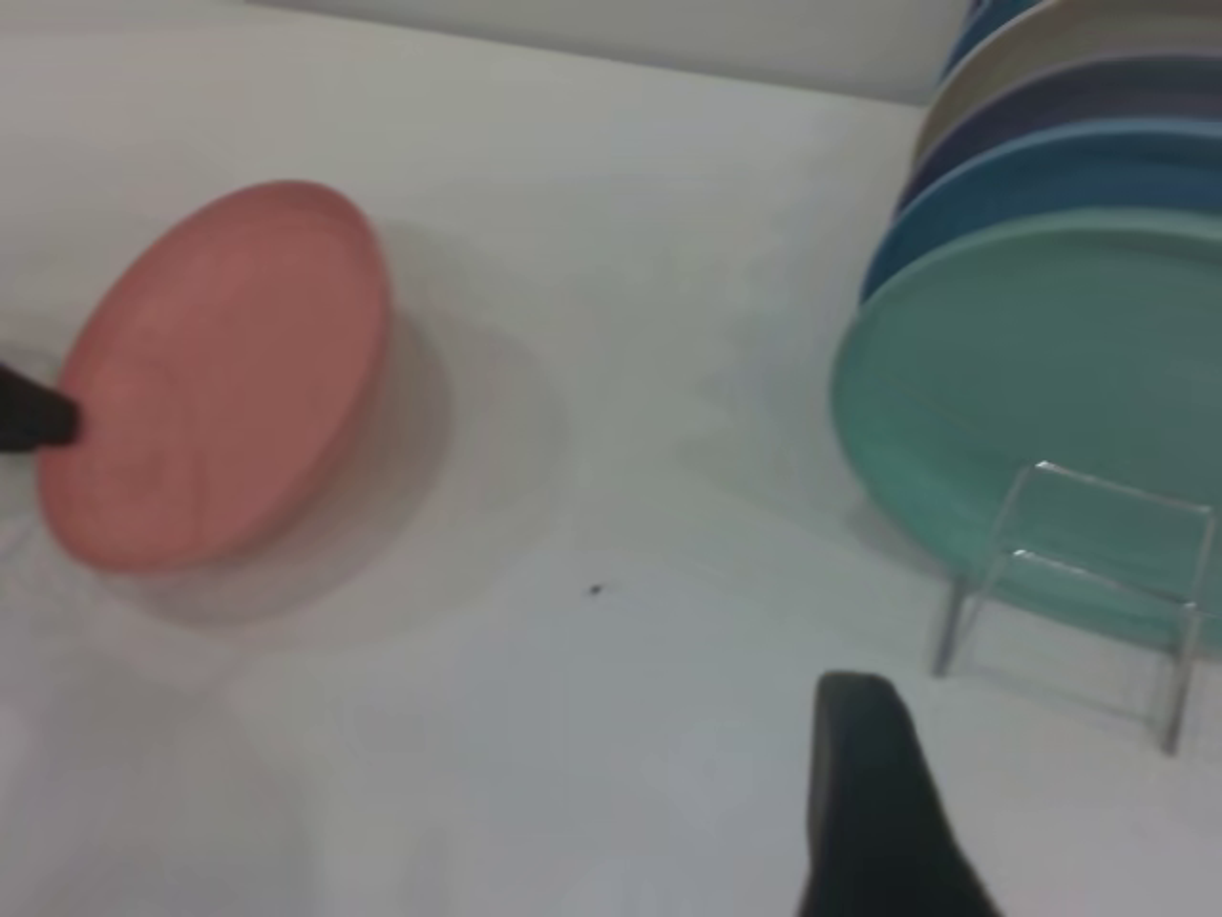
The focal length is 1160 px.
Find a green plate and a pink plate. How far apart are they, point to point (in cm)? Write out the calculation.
Green plate: at (1051, 339), depth: about 38.3 cm
Pink plate: at (222, 371), depth: about 57.6 cm
Offset in the image plane: about 33.4 cm
Depth offset = 57.6 - 38.3 = 19.3 cm
Straight-line distance = sqrt(offset in the image plane^2 + depth offset^2) = sqrt(33.4^2 + 19.3^2) = 38.6 cm
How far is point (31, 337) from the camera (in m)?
0.678
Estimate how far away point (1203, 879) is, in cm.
40.9
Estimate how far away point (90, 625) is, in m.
0.554
